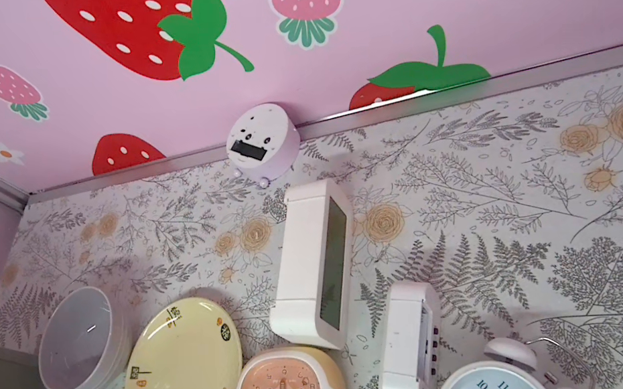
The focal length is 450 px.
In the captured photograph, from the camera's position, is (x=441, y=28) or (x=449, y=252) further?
(x=441, y=28)

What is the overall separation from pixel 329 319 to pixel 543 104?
0.269 m

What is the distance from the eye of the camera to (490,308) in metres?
0.385

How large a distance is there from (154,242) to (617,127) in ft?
1.646

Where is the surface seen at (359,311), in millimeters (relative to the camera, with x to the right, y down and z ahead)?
(42, 103, 425)

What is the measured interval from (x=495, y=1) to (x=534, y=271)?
0.222 m

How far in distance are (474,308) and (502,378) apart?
0.076 metres

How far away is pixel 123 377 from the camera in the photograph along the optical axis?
49.7cm

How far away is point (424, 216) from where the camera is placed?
0.444 meters

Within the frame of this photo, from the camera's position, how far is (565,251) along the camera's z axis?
38.4 centimetres

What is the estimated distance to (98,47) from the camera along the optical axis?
1.636 ft

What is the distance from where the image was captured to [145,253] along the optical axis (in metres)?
0.574

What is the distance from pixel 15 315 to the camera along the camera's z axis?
627 millimetres

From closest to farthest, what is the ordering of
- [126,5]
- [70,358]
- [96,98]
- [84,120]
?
[126,5]
[70,358]
[96,98]
[84,120]

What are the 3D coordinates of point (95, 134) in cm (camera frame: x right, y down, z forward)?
(-31.9, -8.1, 63.0)

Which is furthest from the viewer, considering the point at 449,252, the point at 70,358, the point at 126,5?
the point at 70,358

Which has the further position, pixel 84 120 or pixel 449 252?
pixel 84 120

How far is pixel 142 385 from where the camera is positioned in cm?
47.2

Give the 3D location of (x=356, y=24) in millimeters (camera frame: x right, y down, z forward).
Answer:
(39, -153, 458)

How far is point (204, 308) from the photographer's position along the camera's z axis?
1.577ft

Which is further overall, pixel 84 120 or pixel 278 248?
pixel 84 120

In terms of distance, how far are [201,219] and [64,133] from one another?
0.855ft

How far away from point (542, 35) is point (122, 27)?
1.367ft
